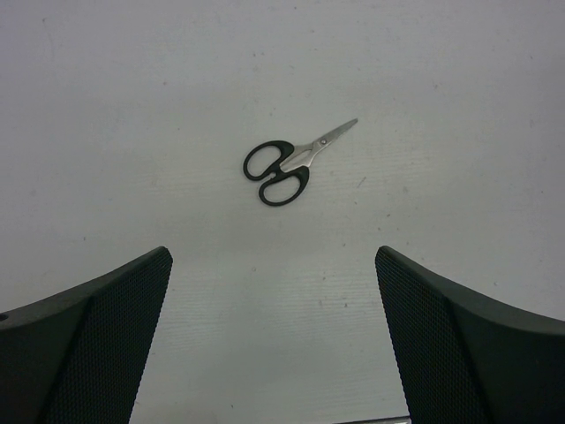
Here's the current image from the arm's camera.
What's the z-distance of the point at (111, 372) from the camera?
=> 9.7cm
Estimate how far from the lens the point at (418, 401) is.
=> 10.5cm
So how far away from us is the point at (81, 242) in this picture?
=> 30.6cm
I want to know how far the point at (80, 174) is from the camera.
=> 30.8cm
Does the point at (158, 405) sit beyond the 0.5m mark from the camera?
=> No
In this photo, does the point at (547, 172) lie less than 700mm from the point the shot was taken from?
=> Yes
